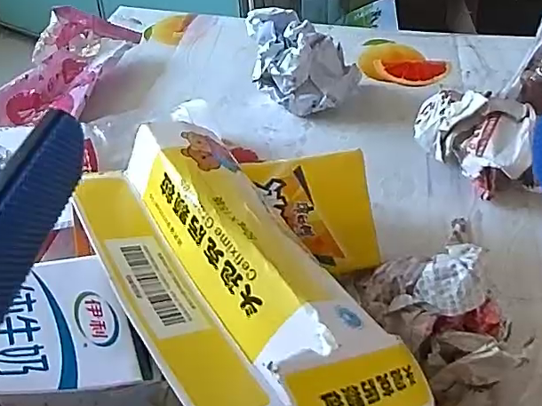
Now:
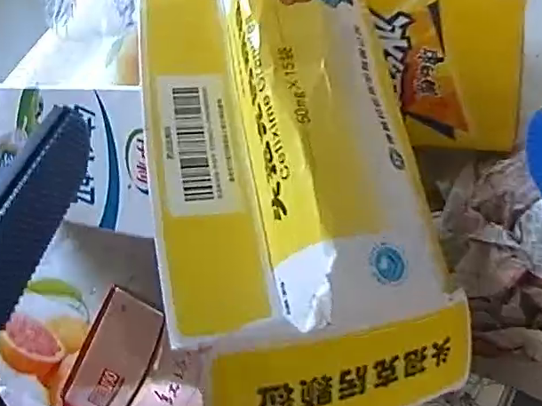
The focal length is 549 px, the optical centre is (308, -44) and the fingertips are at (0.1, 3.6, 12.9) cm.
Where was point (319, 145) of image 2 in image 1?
[269, 251]
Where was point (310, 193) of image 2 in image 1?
[279, 279]
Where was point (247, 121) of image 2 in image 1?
[190, 262]
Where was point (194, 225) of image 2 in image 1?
[178, 342]
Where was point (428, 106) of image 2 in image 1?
[308, 245]
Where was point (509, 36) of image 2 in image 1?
[358, 184]
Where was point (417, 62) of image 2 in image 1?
[293, 214]
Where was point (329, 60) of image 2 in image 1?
[248, 204]
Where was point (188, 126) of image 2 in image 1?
[144, 273]
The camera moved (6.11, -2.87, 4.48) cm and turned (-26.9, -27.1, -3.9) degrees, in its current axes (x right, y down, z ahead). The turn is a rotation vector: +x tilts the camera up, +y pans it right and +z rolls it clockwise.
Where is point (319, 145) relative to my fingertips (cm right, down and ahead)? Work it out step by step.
Match in image 1: (269, 251)
Lens distortion: large, but it mostly cancels out here
Corrected for the turn = (269, 251) rotated by (26.9, 27.1, 3.9) degrees = (523, -19)
Disparity in x = 523 - 319 = 204 px
Pixels from centre = 523 - 308 = 215 px
Depth = (focal length · move right - pixels from centre · move ahead) / disparity = (549 · 6.11 - 215 · 4.48) / 204 = (3354.39 - 963.2) / 204 = 2391.19 / 204 = 11.7 cm
Right of the camera ≈ 0.2 cm
Down from the camera ≈ 4.2 cm
Offset = (right, down, depth) - fingertips = (0.2, 4.2, 11.7) - (0.1, 3.6, 12.9) = (0.1, 0.6, -1.2) cm
Between the fingers? yes
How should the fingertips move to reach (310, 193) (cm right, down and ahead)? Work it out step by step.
Match in image 1: (279, 279)
Lens distortion: large, but it mostly cancels out here
Corrected for the turn = (279, 279) rotated by (26.9, 27.1, 3.9) degrees = (529, 5)
Disparity in x = 529 - 310 = 219 px
Pixels from centre = 529 - 308 = 221 px
Depth = (focal length · move right - pixels from centre · move ahead) / disparity = (549 · 6.11 - 221 · 4.48) / 219 = (3354.39 - 990.08) / 219 = 2364.31 / 219 = 10.8 cm
Right of the camera ≈ 0.0 cm
Down from the camera ≈ 5.0 cm
Offset = (right, down, depth) - fingertips = (0.0, 5.0, 10.8) - (0.1, 3.6, 12.9) = (-0.1, 1.4, -2.1) cm
Between the fingers? yes
